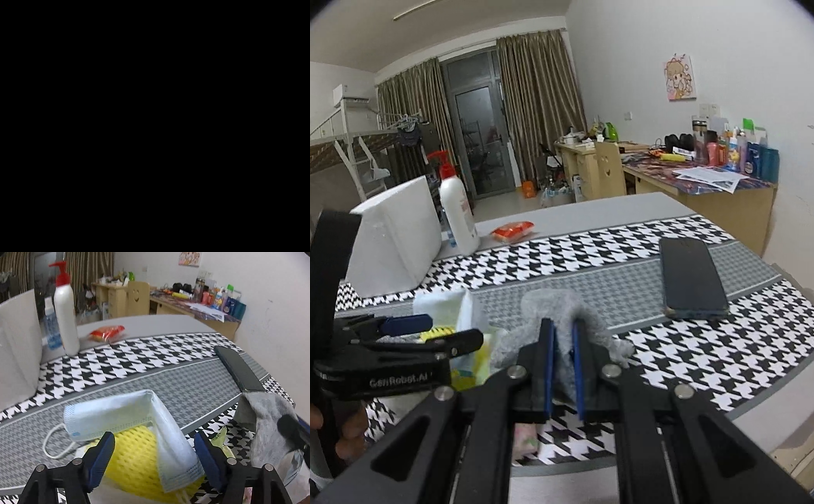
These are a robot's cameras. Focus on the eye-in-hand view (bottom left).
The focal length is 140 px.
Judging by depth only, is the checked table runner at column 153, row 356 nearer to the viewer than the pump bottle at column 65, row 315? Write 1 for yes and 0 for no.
0

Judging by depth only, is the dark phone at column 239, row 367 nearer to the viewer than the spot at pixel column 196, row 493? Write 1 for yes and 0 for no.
0

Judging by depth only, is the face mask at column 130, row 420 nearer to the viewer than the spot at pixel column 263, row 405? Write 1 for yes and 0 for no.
0

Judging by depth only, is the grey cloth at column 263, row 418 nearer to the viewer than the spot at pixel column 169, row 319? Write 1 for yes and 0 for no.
1

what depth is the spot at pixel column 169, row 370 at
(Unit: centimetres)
24.7 cm

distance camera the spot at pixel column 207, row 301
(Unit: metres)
0.960 m

